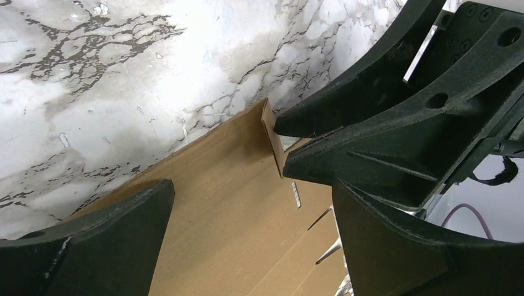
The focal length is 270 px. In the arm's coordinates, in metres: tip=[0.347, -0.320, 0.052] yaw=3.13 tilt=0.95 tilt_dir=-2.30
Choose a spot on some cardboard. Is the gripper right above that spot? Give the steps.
Cardboard: pixel (243, 250)
Spot straight below the gripper: (216, 171)
Error right in the picture ≈ 0.022 m
Error up in the picture ≈ -0.068 m
Picture right, in the arm's axes = (cos(yaw), sin(yaw)) = (cos(3.13), sin(3.13)) = (-1.000, 0.012)
Picture up, in the arm's axes = (-sin(yaw), cos(yaw)) = (-0.012, -1.000)
Move = error right × picture right + error up × picture up = 0.022 × (-1.000, 0.012) + (-0.068) × (-0.012, -1.000) = (-0.021, 0.068) m
New position = tip + move = (0.347, -0.320) + (-0.021, 0.068) = (0.326, -0.252) m
Distance to move = √((-0.021)² + 0.068²) = 0.071 m
Lined up (within 0.02 m)? 0.071 ≥ 0.02, so no
